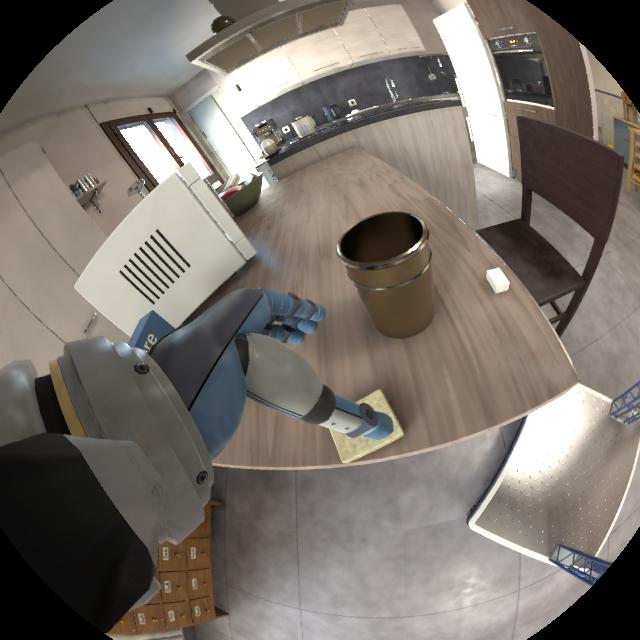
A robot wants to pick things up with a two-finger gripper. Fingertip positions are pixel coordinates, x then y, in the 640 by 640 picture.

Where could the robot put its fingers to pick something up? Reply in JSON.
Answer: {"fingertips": [[482, 286], [511, 278]]}

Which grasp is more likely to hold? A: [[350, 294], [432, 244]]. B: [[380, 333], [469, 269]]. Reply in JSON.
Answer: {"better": "A", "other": "misses"}

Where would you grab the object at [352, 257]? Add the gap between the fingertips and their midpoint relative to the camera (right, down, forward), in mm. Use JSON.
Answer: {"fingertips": [[342, 276], [436, 249]], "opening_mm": 90, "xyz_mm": [61, -51, 192]}

